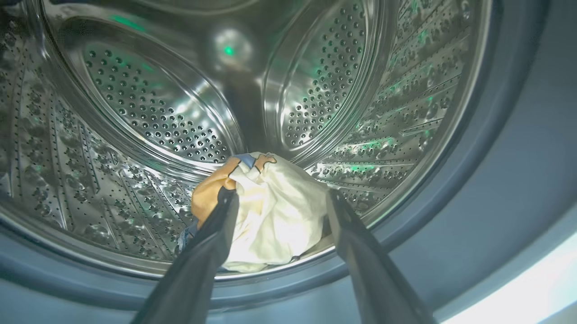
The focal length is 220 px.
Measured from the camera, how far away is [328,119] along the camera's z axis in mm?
381

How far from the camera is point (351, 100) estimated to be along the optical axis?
360mm

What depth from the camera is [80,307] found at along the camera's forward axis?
141 mm

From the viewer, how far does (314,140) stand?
1.310ft

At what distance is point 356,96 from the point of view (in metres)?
0.35
